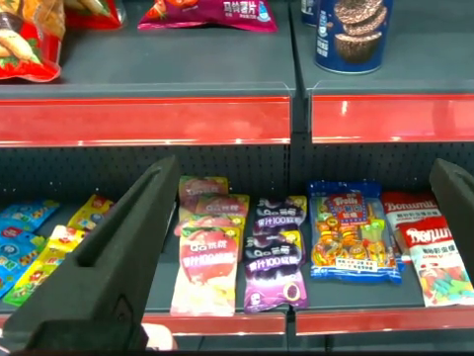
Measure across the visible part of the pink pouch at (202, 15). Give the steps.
Actual size ≈ 15.6 cm
Edges: (144, 15), (272, 15)
Size in the image = 272 - 144 = 128 px
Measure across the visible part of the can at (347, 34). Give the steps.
Actual size ≈ 6.0 cm
Edges: (317, 32), (385, 38)
Size in the image = √((385 - 317)² + (38 - 32)²) = 68 px
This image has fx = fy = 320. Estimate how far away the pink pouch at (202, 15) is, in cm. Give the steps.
Distance from the camera = focal length · actual size / size in the image = 320 · 15.6 / 128 = 39.0 cm
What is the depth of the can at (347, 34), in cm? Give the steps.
Distance from the camera = focal length · actual size / size in the image = 320 · 6.0 / 68 = 28.2 cm
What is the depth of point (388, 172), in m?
0.731
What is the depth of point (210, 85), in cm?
27.3
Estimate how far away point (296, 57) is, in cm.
33.4
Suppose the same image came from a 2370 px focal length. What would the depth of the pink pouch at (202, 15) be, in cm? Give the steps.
Distance from the camera = focal length · actual size / size in the image = 2370 · 15.6 / 128 = 288.8 cm
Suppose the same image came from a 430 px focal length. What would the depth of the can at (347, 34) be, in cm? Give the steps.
Distance from the camera = focal length · actual size / size in the image = 430 · 6.0 / 68 = 37.9 cm
